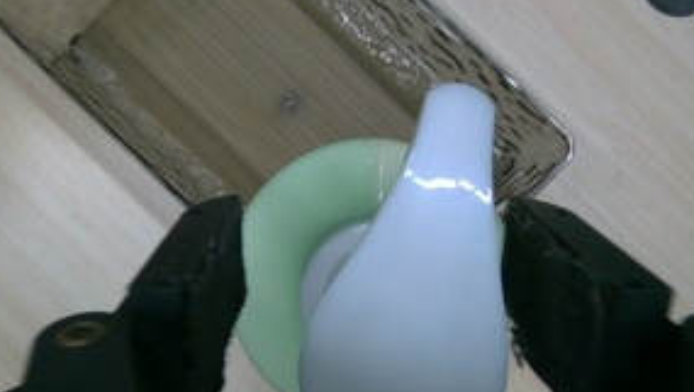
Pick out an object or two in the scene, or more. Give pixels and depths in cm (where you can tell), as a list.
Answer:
- green shoulder (283,230)
- tray (118,6): 33.0 cm

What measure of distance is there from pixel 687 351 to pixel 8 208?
36.7 centimetres

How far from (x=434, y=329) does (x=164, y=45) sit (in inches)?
11.71

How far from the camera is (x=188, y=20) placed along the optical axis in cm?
33.1

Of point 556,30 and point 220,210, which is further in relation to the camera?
point 556,30

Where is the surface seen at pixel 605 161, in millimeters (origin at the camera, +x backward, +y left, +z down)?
(-332, -159, -21)

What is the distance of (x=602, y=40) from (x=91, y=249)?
0.346 metres

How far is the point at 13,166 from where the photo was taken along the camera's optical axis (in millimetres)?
328

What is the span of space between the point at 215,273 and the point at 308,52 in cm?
27.3

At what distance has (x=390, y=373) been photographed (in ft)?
0.335

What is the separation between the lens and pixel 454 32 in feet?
0.848

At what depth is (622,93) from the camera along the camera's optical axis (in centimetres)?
33.3

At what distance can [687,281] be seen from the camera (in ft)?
1.082

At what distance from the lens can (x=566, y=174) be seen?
33.2cm

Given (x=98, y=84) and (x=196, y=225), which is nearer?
(x=196, y=225)

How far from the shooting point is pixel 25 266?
327 millimetres

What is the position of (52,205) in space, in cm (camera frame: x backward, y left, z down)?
(-32.8, 18.7, 0.6)

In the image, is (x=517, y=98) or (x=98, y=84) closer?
(x=517, y=98)
